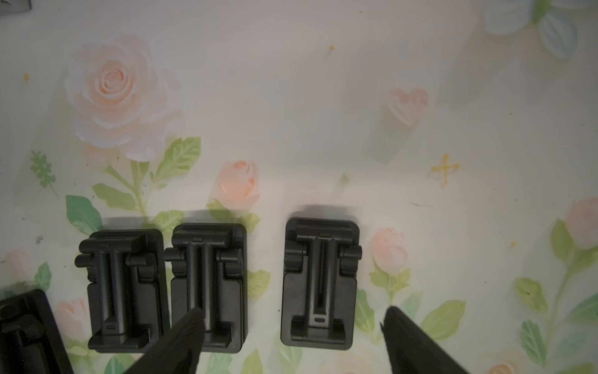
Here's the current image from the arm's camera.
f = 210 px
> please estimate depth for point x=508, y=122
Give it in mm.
It's about 198 mm away.
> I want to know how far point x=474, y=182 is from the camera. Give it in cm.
Looks like 20.3 cm.
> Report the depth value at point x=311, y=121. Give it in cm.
Roughly 20.4 cm from the viewpoint.
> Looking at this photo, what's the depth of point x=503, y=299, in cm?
Close to 21.0 cm.
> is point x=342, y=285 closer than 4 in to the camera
no
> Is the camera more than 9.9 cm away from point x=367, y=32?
yes
